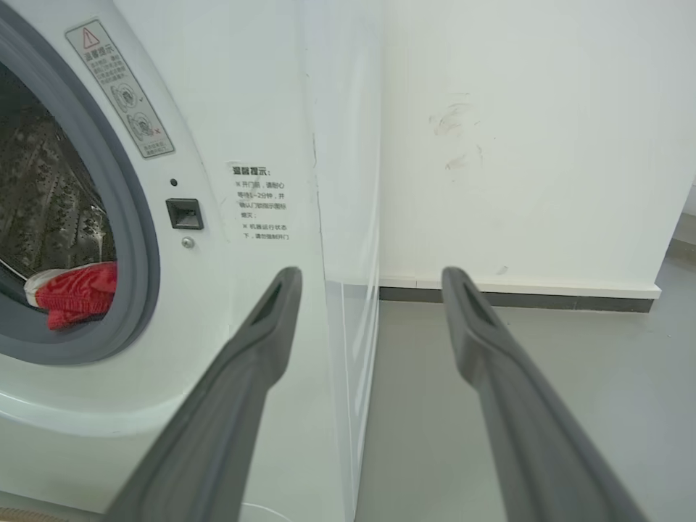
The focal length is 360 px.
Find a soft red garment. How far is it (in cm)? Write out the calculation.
Pixel: (73, 292)
Edges: (70, 270), (77, 321)
Apparent span = sqrt((77 - 70)^2 + (321 - 270)^2) = 51 px
Actual span ≈ 5.5 cm
Distance = focal length * actual span / apparent span = 360 * 5.5 / 51 = 38.8 cm
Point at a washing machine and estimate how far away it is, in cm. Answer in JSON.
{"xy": [141, 133], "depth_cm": 22.5}
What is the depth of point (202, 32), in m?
0.176
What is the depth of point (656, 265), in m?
0.830
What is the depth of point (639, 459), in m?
0.569
